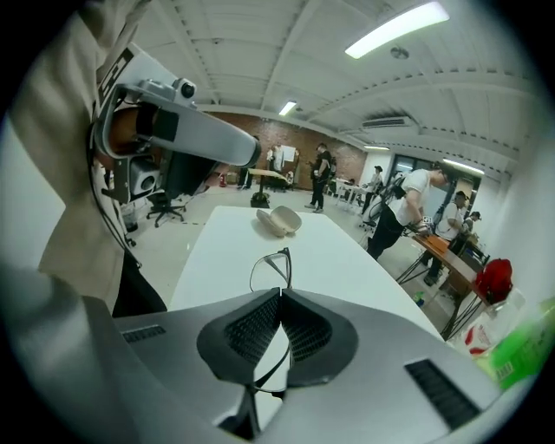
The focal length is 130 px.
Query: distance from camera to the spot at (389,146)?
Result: The depth is 338.4 centimeters.
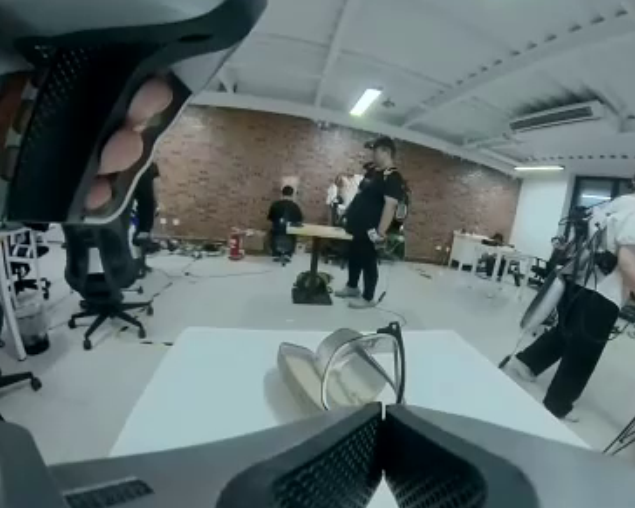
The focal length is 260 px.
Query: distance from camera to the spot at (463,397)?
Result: The depth is 33.7 centimeters.
